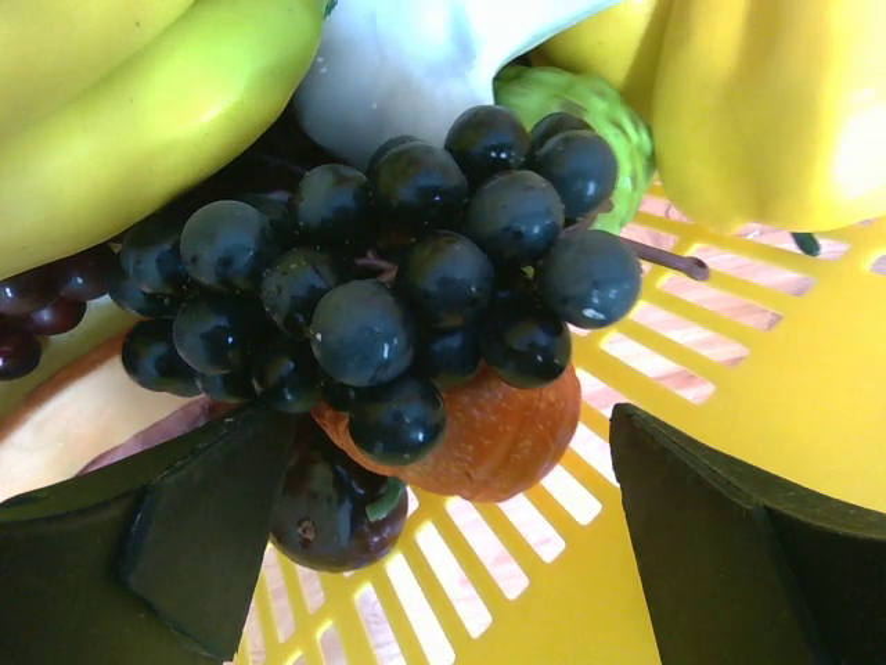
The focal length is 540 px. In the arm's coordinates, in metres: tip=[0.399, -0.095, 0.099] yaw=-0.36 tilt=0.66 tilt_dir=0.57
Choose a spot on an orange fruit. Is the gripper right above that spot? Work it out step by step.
Orange fruit: pixel (492, 437)
Spot straight below the gripper: (448, 404)
Gap right in the picture ~ -0.001 m
Gap up in the picture ~ 0.005 m, after correcting for the viewing angle (in raw pixels, the point is below the landing spot)
Picture right, in the arm's axes = (cos(yaw), sin(yaw)) = (cos(-0.36), sin(-0.36)) = (0.936, -0.352)
Picture up, in the arm's axes = (-sin(yaw), cos(yaw)) = (0.352, 0.936)
Move = gap right * picture right + gap up * picture up = -0.001 * (0.936, -0.352) + 0.005 * (0.352, 0.936) = (0.001, 0.005) m
New position = tip + move = (0.399, -0.095) + (0.001, 0.005) = (0.400, -0.090) m
Distance to move = sqrt(0.001**2 + 0.005**2) = 0.005 m
Lined up (within 0.02 m)? 0.005 < 0.02, so yes
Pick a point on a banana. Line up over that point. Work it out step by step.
Banana: pixel (154, 125)
Spot straight below the gripper: (448, 404)
Gap right in the picture ~ -0.061 m
Gap up in the picture ~ 0.071 m
Picture right, in the arm's axes = (cos(yaw), sin(yaw)) = (cos(-0.36), sin(-0.36)) = (0.936, -0.352)
Picture up, in the arm's axes = (-sin(yaw), cos(yaw)) = (0.352, 0.936)
Move = gap right * picture right + gap up * picture up = -0.061 * (0.936, -0.352) + 0.071 * (0.352, 0.936) = (-0.032, 0.088) m
New position = tip + move = (0.399, -0.095) + (-0.032, 0.088) = (0.367, -0.007) m
Distance to move = sqrt((-0.032)**2 + 0.088**2) = 0.094 m
Already lined up (within 0.02 m)? 0.094 >= 0.02, so no
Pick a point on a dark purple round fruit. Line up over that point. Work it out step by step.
Dark purple round fruit: pixel (334, 520)
Spot straight below the gripper: (448, 404)
Gap right in the picture ~ -0.031 m
Gap up in the picture ~ -0.040 m
Picture right, in the arm's axes = (cos(yaw), sin(yaw)) = (cos(-0.36), sin(-0.36)) = (0.936, -0.352)
Picture up, in the arm's axes = (-sin(yaw), cos(yaw)) = (0.352, 0.936)
Move = gap right * picture right + gap up * picture up = -0.031 * (0.936, -0.352) + (-0.040) * (0.352, 0.936) = (-0.043, -0.027) m
New position = tip + move = (0.399, -0.095) + (-0.043, -0.027) = (0.356, -0.122) m
Distance to move = sqrt((-0.043)**2 + (-0.027)**2) = 0.051 m
Already lined up (within 0.02 m)? 0.051 >= 0.02, so no
